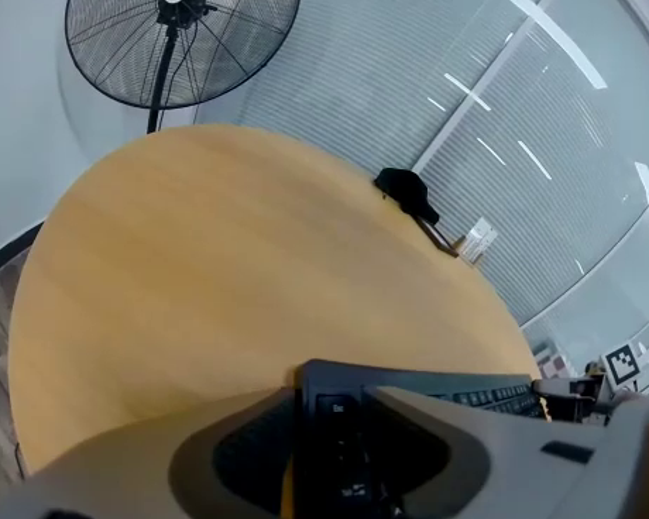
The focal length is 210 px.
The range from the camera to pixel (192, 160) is 237 mm.
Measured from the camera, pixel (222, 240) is 165 mm away.
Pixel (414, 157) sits 796 mm from the camera.
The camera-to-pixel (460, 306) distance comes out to 330 mm.
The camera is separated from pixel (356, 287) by 211 mm.
